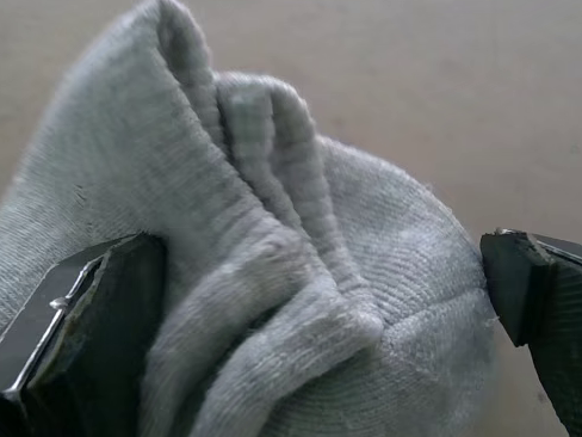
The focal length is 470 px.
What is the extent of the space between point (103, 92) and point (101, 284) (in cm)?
3.8

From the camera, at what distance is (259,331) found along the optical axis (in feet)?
0.259

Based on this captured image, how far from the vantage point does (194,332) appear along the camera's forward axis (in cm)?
8.1

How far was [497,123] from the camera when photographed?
132mm

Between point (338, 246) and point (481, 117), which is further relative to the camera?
point (481, 117)

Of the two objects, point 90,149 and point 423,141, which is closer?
point 90,149

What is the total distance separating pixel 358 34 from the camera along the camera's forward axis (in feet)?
0.473

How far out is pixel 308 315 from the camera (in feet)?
0.253

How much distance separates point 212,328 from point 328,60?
0.304ft

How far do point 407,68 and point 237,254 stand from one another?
0.291 feet

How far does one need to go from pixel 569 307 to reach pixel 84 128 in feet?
0.307

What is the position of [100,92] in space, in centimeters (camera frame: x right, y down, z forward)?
(-3.7, -2.4, 8.8)

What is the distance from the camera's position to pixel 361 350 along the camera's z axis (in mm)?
82

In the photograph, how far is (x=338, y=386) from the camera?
0.082 metres

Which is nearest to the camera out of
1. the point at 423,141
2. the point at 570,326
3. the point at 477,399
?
the point at 570,326

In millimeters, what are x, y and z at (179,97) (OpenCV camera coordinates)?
(-20, -22, 83)

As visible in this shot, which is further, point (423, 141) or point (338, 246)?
point (423, 141)

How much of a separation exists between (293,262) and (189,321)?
0.069 ft

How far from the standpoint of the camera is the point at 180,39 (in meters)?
0.087

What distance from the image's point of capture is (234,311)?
0.263ft

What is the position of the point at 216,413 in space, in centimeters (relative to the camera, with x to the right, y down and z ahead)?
(-1.2, 3.2, 7.6)

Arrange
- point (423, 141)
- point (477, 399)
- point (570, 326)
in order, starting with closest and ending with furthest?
1. point (570, 326)
2. point (477, 399)
3. point (423, 141)

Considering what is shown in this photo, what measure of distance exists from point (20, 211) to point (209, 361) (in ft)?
0.183
